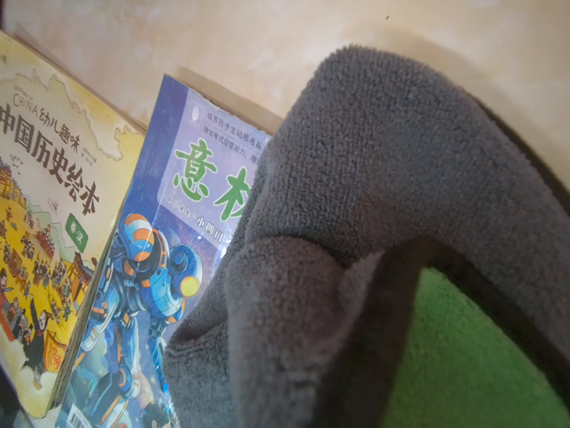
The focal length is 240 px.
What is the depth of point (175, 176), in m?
0.14
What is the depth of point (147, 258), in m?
0.15
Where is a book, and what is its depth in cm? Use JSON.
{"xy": [55, 150], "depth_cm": 18.4}
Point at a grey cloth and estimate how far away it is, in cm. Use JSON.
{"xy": [390, 162], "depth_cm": 7.8}
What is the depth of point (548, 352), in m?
0.07
